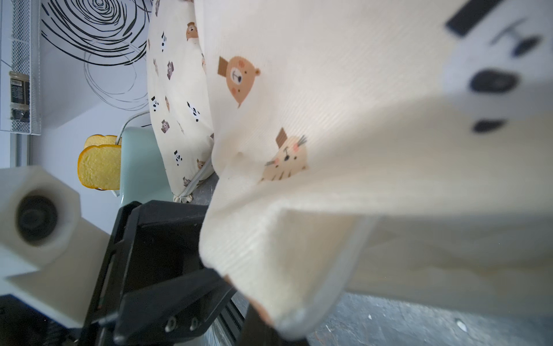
Prompt: Is pixel (109, 138) nearer to the camera than pixel (160, 75), or the other way round?
Response: pixel (160, 75)

Prompt: Which is the more faraway one, pixel (177, 90) or pixel (146, 171)?
Response: pixel (146, 171)

Prompt: Is pixel (54, 34) farther from the camera than pixel (292, 55), or is it the other way around?
Response: pixel (54, 34)

Prompt: What is the depth value of pixel (117, 261)?
Response: 11.3 centimetres

Prompt: Give an estimate of the distance between pixel (177, 90) and pixel (292, 55).
Response: 27.8 centimetres

